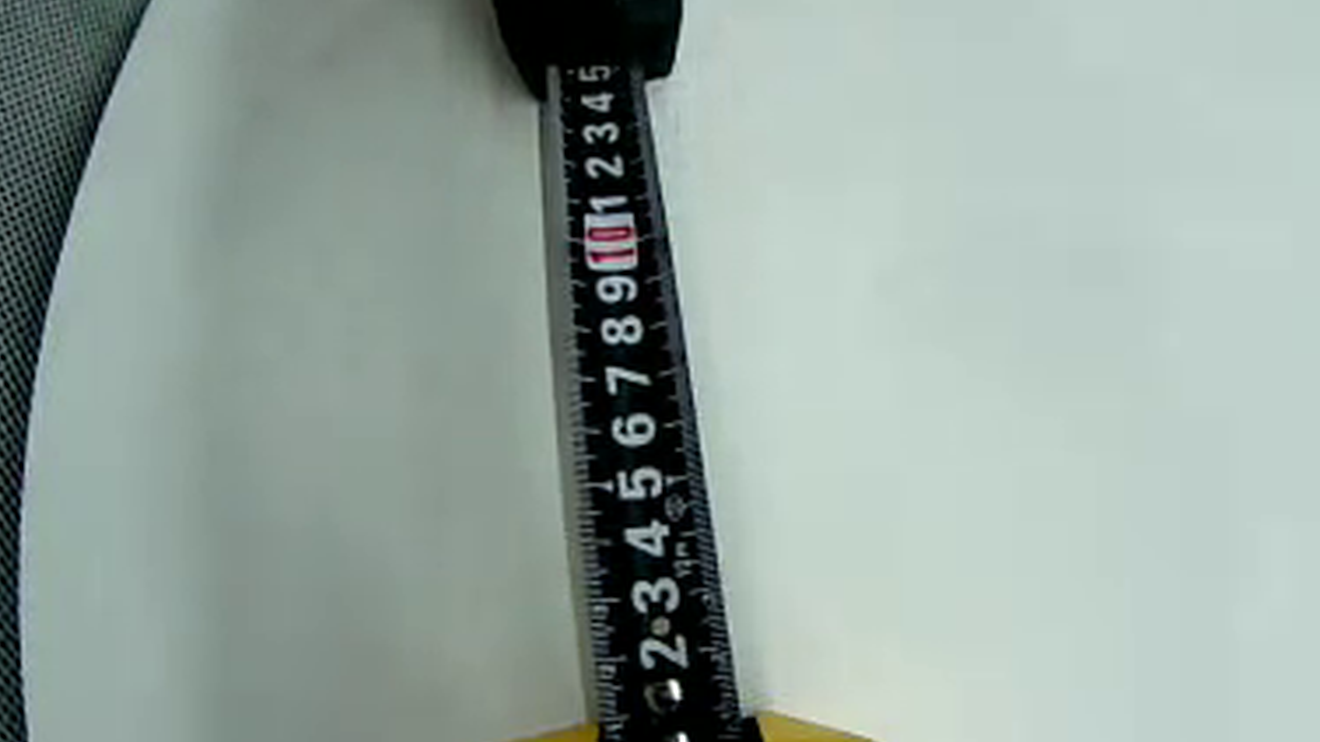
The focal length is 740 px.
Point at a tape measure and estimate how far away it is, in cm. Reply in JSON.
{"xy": [649, 579], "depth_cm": 12.3}
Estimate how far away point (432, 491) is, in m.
0.143
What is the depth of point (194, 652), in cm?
13.2
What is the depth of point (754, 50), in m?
0.179
